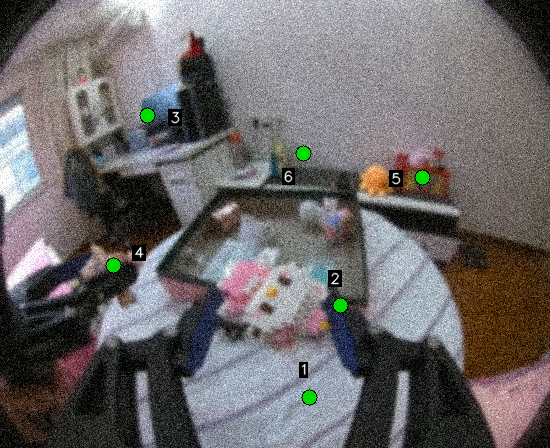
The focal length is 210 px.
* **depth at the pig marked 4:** 4.6 inches.
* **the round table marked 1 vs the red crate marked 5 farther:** The red crate.
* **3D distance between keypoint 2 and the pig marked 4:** 5.6 inches.
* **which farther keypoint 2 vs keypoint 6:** Keypoint 6.
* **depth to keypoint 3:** 53.6 inches.
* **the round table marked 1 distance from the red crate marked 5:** 47.7 inches.
